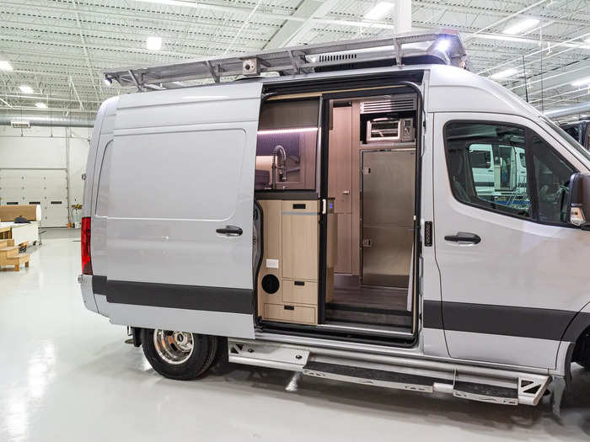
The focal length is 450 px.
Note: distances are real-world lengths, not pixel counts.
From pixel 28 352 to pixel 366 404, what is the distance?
3.23 m

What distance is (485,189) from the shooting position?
2725 mm

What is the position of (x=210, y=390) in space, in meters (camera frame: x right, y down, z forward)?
(-0.64, 1.28, 3.42)

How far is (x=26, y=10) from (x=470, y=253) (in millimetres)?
10589

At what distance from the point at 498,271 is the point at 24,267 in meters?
9.39

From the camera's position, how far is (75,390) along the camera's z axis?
11.4 ft

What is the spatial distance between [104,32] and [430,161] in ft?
34.3

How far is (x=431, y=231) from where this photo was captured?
2.76 m

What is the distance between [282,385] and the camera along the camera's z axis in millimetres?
3498

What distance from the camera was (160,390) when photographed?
3428 millimetres

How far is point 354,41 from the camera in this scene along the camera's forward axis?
115 inches

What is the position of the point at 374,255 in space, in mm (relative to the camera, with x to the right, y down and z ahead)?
(845, 367, 4793)

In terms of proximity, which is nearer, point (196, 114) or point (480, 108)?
point (480, 108)

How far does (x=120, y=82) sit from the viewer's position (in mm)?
3744

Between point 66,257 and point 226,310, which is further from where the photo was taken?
point 66,257

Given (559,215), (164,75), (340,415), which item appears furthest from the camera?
(164,75)

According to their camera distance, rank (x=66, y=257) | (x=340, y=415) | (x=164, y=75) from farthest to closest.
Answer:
(x=66, y=257) > (x=164, y=75) > (x=340, y=415)

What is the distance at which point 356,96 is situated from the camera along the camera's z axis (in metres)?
3.13

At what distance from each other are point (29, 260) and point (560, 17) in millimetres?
13110

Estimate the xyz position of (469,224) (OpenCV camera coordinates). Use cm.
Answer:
(104, 2, 268)

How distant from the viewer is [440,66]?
2.87 meters

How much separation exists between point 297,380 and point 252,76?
2358 mm

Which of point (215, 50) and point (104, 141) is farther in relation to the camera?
point (215, 50)
